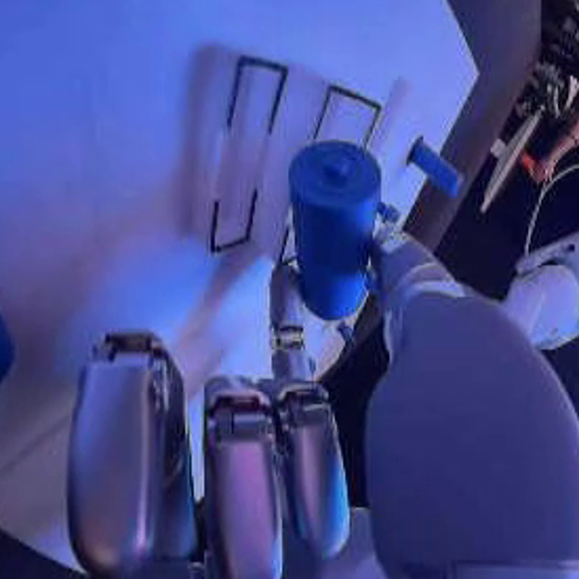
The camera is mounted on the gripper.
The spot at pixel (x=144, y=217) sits 3.6 in from the camera.
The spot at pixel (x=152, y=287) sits 4.3 in from the camera.
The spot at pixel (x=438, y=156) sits 7.7 in from the camera.
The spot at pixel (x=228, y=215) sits 4.8 in from the camera.
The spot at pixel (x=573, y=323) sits 9.7 in from the camera.
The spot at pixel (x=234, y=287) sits 5.9 in from the camera.
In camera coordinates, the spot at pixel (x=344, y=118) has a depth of 5.4 in.
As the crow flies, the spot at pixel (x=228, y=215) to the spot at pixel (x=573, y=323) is 16.3 in.
